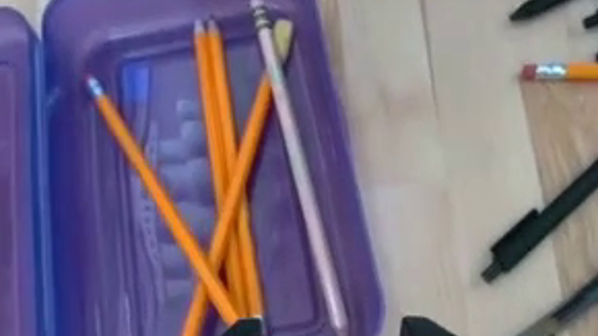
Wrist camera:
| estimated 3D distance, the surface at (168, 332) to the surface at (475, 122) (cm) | 18.3 |
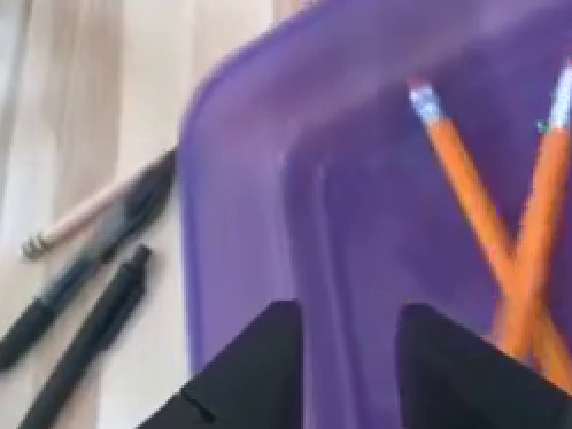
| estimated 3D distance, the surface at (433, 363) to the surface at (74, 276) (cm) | 24.4 |
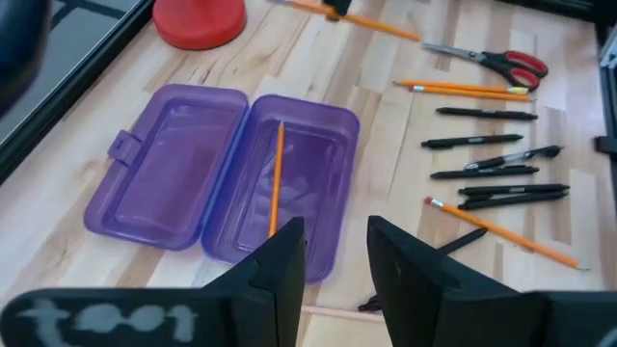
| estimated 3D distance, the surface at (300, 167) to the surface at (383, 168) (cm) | 10.7 |
